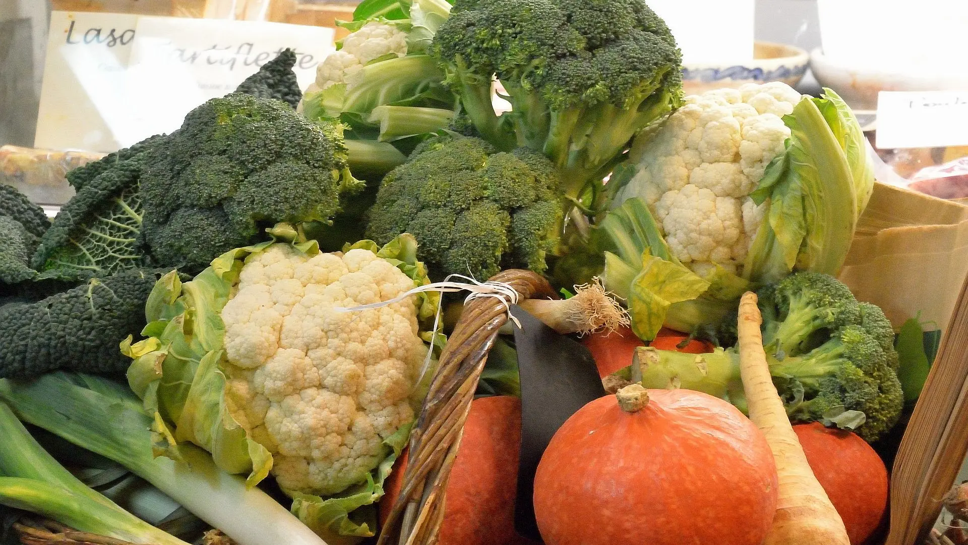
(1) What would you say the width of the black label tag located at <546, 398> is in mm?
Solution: roughly 56 millimeters
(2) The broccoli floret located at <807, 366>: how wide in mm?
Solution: roughly 110 millimeters
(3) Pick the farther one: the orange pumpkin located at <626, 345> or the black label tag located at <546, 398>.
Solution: the orange pumpkin
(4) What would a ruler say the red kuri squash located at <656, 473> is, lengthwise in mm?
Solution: roughly 140 millimeters
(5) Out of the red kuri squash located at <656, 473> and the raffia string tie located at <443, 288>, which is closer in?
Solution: the red kuri squash
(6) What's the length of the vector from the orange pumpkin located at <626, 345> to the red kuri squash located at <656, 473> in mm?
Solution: roughly 221 millimeters
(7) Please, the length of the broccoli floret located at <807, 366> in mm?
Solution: roughly 186 millimeters
